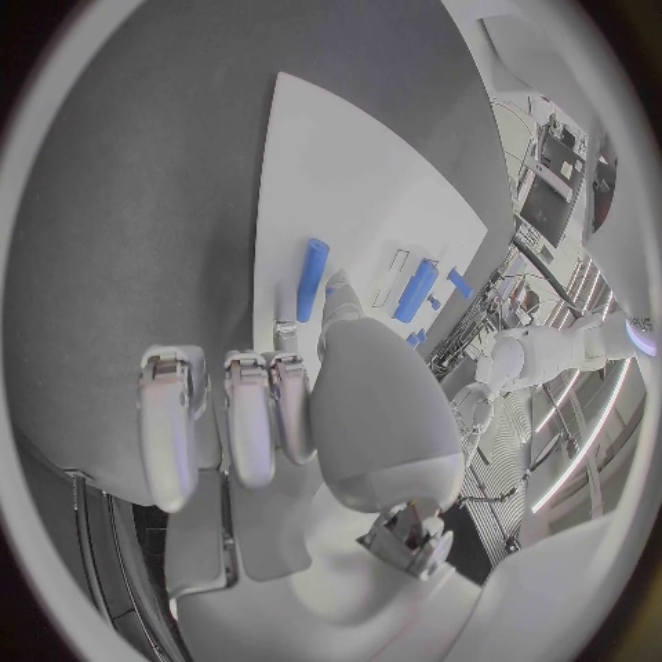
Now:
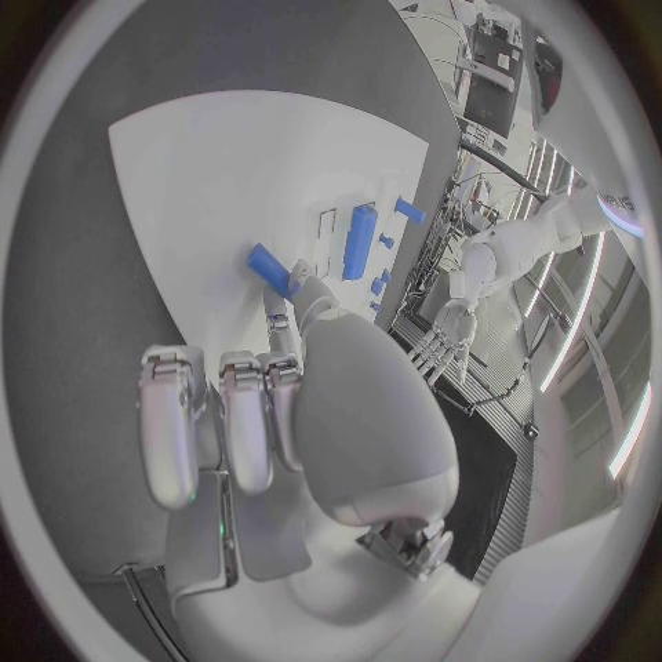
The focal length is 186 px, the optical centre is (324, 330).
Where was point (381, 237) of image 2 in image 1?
[430, 297]
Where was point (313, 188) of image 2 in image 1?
[397, 227]
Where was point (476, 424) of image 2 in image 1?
[462, 519]
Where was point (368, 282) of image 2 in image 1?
[407, 333]
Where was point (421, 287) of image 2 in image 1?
[444, 363]
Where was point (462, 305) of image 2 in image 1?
[483, 392]
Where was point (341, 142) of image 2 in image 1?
[426, 200]
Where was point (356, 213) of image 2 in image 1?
[422, 264]
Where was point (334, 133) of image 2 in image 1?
[424, 190]
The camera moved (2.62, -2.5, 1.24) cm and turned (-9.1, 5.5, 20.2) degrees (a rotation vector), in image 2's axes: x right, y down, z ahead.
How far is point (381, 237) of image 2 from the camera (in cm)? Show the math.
Same point in image 1: (430, 297)
Lens distortion: too large to triangulate
Depth ≈ 24.7 cm
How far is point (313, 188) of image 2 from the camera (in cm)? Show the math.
Same point in image 1: (397, 227)
Lens distortion: too large to triangulate
Depth ≈ 12.5 cm
